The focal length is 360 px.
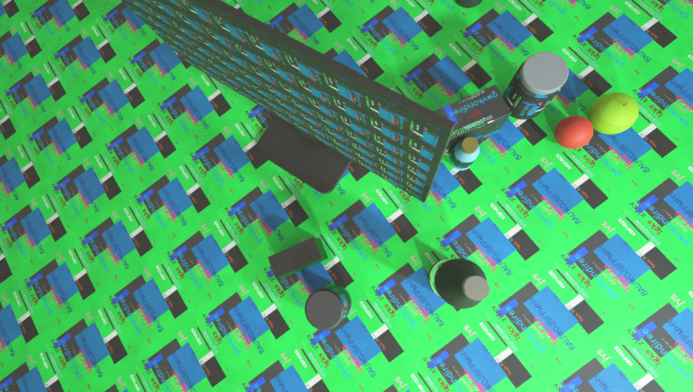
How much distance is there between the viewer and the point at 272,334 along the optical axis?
769 mm

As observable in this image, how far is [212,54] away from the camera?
56.5 centimetres

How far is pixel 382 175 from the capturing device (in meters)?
0.647

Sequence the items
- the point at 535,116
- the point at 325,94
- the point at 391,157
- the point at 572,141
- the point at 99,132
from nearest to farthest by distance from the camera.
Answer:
the point at 325,94, the point at 391,157, the point at 572,141, the point at 535,116, the point at 99,132

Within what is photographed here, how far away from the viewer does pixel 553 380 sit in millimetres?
676

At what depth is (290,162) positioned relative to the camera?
825 millimetres

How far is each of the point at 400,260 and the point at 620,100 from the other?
0.521m

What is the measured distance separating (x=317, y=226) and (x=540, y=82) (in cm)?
52.1

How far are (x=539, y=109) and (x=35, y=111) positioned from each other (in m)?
1.260

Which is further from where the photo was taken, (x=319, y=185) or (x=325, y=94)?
(x=319, y=185)

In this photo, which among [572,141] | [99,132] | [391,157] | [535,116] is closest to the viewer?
[391,157]

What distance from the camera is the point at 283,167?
32.49 inches

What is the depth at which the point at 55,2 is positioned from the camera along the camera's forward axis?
40.77 inches

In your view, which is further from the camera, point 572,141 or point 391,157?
point 572,141

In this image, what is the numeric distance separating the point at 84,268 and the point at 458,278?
34.27 inches

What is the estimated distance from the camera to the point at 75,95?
964 millimetres

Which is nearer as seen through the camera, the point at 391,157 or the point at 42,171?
the point at 391,157

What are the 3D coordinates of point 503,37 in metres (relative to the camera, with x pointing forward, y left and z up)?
(0.814, -0.357, 0.359)

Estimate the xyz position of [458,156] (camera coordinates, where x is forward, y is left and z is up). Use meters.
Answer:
(0.706, -0.221, 0.078)

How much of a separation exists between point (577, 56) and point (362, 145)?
0.586 m

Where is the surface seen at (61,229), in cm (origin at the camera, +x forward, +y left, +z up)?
(89.4, 71.1, -8.3)

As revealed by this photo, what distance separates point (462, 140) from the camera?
2.304 ft

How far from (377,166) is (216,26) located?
12.27 inches
